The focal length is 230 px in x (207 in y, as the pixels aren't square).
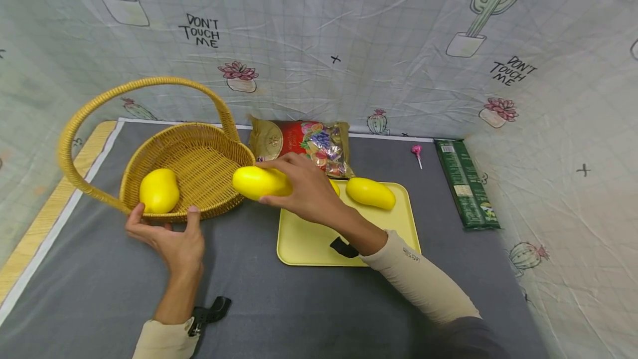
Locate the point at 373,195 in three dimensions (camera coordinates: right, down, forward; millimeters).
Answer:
(120, 36, 540)

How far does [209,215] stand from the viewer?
0.49 metres

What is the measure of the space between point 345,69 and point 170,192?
1.574 ft

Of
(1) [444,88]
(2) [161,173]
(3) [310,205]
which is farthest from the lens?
(1) [444,88]

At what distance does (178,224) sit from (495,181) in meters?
0.76

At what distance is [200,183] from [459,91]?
0.66m

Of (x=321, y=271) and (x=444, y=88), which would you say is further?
(x=444, y=88)

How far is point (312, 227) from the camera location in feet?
1.72

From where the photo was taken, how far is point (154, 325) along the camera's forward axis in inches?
13.15

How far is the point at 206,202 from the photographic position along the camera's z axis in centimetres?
51.9

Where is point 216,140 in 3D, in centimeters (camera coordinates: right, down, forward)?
(-25.9, -11.2, 57.6)

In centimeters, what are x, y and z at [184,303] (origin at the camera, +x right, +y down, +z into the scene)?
(-21.0, 20.7, 35.9)

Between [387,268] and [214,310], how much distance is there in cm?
29.5

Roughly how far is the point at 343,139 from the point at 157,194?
44.3 centimetres

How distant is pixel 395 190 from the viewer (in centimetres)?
58.0

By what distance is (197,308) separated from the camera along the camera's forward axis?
39.1cm

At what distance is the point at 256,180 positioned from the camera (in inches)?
15.39

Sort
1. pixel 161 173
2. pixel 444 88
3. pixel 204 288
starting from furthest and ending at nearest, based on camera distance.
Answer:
pixel 444 88, pixel 161 173, pixel 204 288

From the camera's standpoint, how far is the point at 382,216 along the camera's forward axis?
54.6 cm

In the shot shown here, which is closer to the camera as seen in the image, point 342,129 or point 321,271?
point 321,271

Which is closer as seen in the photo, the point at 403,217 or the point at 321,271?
the point at 321,271

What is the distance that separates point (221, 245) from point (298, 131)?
1.139 feet

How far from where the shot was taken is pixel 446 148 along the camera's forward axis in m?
0.67
